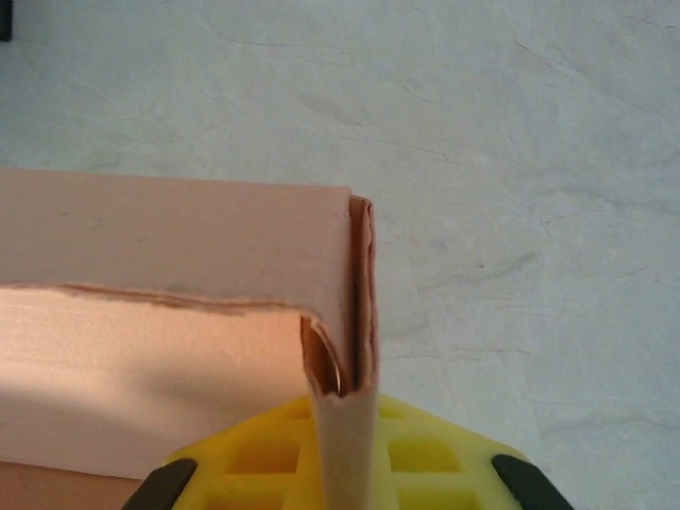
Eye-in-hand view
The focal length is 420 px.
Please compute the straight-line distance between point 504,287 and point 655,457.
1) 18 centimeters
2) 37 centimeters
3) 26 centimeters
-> 1
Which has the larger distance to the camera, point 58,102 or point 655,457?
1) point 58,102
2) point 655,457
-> 2
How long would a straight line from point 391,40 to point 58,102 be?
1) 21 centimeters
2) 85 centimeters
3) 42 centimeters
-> 1
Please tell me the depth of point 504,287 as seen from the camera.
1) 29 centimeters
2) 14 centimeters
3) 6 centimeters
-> 1
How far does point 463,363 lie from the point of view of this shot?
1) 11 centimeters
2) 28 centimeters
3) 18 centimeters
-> 2
